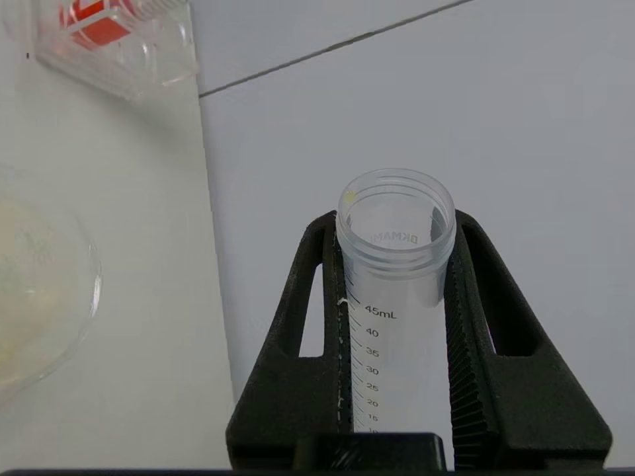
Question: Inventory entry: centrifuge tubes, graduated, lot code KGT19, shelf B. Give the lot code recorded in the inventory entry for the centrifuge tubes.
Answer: The lot code recorded is KGT19.

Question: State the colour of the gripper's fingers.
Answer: The gripper's fingers are black.

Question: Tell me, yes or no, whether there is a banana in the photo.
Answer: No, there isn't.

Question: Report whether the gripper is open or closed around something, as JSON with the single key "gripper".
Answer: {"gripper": "closed around something"}

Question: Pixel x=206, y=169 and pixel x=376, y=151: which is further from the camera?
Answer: pixel x=206, y=169

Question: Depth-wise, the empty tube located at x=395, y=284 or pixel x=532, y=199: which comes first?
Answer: empty tube located at x=395, y=284

